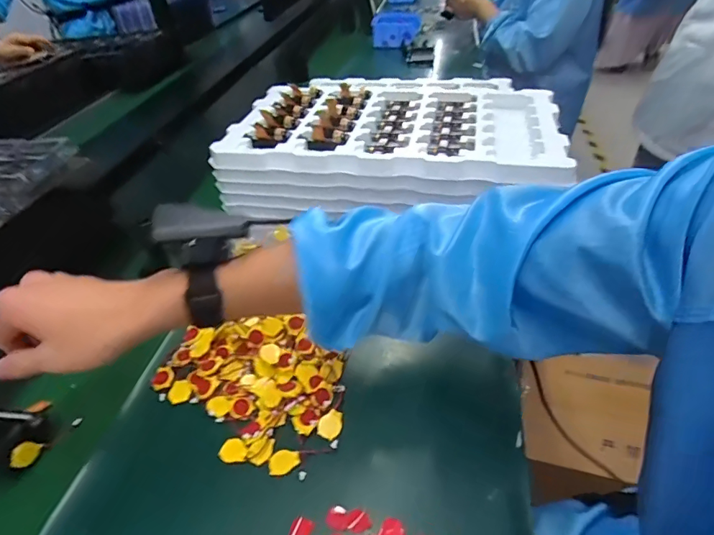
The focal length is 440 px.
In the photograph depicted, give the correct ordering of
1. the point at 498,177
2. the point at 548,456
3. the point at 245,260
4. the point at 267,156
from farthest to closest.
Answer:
the point at 548,456
the point at 267,156
the point at 498,177
the point at 245,260

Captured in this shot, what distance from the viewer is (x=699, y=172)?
23.3 cm

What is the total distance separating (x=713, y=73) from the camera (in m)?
0.730

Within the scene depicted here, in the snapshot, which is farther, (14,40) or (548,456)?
(14,40)

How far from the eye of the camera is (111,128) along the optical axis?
1147 mm

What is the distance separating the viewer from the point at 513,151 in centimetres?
69.2

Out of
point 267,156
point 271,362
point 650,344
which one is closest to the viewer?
point 650,344

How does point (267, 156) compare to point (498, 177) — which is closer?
point (498, 177)

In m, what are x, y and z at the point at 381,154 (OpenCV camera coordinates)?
(0.029, -0.133, 0.518)

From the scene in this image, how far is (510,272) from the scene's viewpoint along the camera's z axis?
303mm

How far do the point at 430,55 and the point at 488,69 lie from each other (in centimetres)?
19.9

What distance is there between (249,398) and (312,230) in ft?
0.592

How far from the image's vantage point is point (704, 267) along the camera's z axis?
223mm

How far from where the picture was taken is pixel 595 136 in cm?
221.5

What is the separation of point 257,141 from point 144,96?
766mm

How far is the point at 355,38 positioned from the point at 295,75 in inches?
14.45

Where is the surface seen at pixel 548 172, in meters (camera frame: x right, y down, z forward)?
(0.199, -0.099, 0.457)

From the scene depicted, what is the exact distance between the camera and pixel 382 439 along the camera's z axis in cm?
38.3

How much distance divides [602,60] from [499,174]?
236.3 centimetres

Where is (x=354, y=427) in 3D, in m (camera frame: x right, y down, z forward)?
(-0.003, 0.142, 0.392)

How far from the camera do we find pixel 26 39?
3.629ft

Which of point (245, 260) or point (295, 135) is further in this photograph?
point (295, 135)

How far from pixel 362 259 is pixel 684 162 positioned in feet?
0.676
